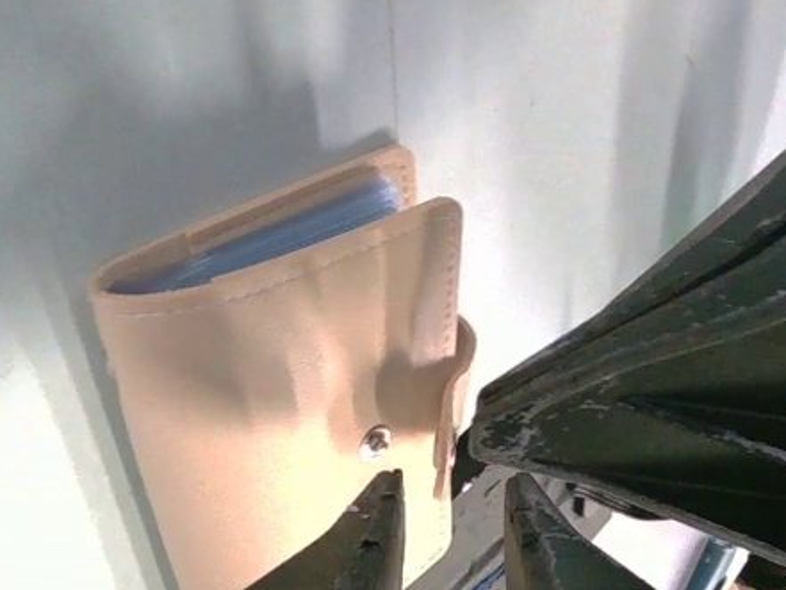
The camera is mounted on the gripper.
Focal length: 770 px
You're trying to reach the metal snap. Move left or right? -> Left
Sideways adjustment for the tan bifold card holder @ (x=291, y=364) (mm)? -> Left 29 millimeters
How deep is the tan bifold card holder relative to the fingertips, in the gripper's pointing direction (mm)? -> 12 millimeters
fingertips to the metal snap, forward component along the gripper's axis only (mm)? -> 19 millimeters
